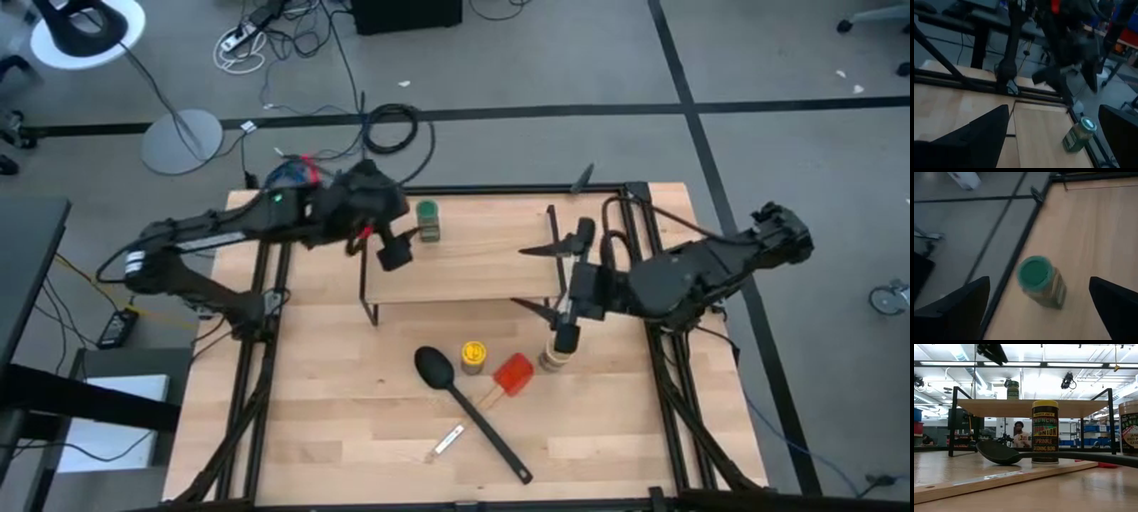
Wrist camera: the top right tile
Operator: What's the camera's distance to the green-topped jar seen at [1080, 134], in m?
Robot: 0.366
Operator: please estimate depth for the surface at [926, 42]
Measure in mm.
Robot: 557
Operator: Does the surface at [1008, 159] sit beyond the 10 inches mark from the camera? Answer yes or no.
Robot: Yes.
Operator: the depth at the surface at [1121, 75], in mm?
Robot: 3775
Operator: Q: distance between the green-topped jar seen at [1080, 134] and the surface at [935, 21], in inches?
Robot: 38.9
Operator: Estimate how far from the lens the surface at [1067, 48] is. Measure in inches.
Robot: 12.6
